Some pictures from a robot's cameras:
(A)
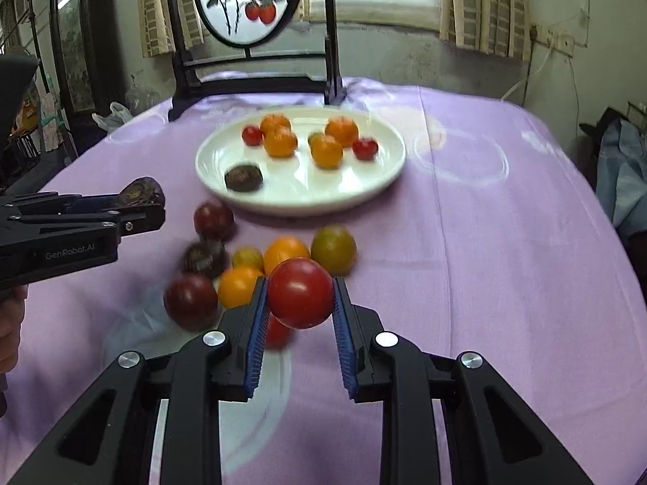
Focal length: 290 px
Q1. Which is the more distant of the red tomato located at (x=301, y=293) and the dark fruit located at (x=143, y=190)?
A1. The dark fruit

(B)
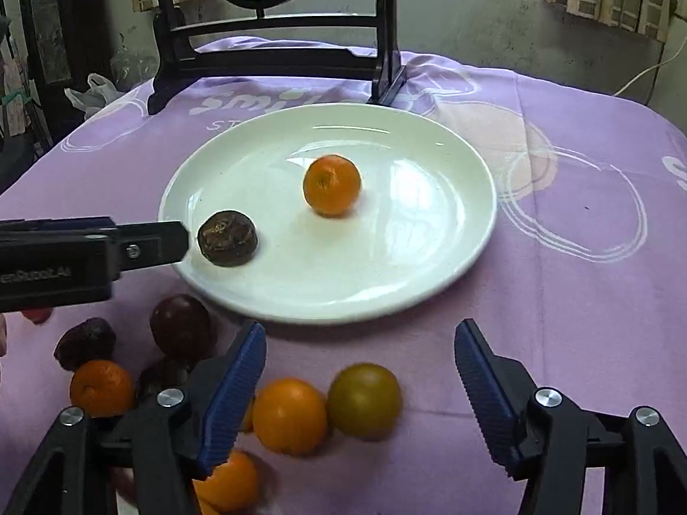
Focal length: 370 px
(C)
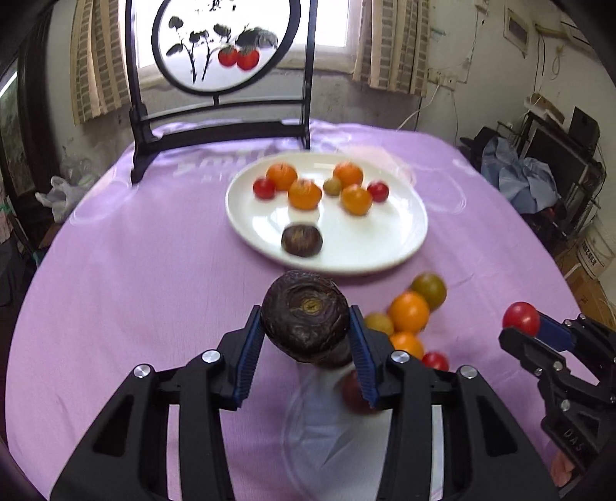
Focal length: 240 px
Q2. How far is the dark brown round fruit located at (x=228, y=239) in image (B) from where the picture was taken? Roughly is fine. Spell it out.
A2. Nine inches

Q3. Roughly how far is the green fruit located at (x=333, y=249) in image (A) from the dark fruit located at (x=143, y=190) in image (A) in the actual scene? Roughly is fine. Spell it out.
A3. Six inches

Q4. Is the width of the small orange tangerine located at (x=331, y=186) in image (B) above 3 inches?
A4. No

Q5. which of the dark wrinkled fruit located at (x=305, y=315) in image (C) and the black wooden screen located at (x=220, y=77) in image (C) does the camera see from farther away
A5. The black wooden screen

